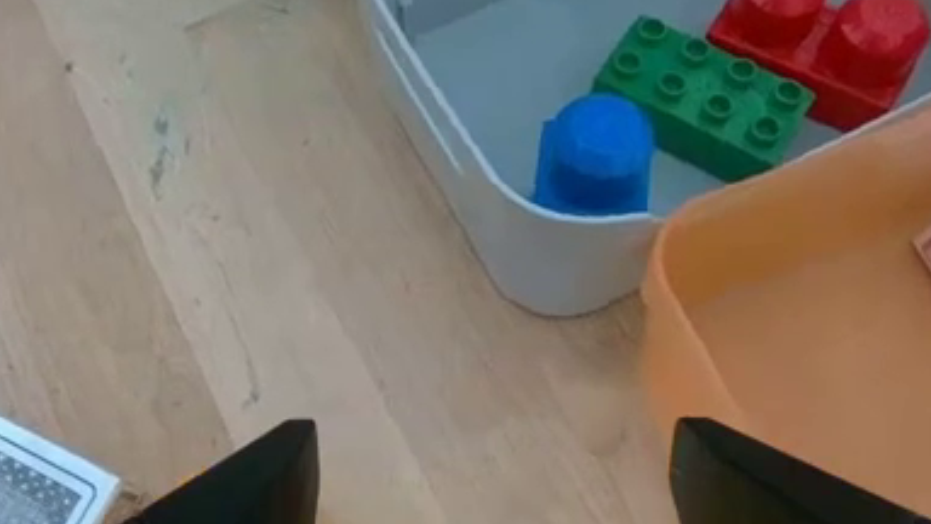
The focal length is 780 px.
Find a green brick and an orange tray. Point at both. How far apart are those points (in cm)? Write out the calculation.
Green brick: at (723, 107), depth ≈ 24.8 cm
Orange tray: at (810, 348), depth ≈ 23.7 cm
Offset across the image ≈ 7.9 cm
Depth offset = 24.8 - 23.7 = 1.1 cm
Distance = √(offset across the image² + depth offset²) = √(7.9² + 1.1²) = 8.0 cm
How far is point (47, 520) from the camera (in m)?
0.218
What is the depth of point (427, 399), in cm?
24.2
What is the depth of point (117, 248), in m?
0.269
